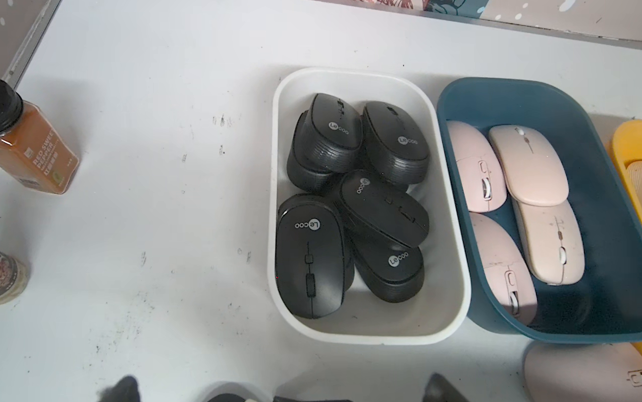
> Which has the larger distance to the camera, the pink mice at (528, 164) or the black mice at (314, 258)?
The pink mice
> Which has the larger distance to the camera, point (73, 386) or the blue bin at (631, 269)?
The blue bin at (631, 269)
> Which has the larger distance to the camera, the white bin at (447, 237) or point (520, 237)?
Point (520, 237)
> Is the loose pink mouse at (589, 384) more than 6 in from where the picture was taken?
Yes
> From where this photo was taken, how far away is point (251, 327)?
30.0 cm
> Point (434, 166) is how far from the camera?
33.9 cm
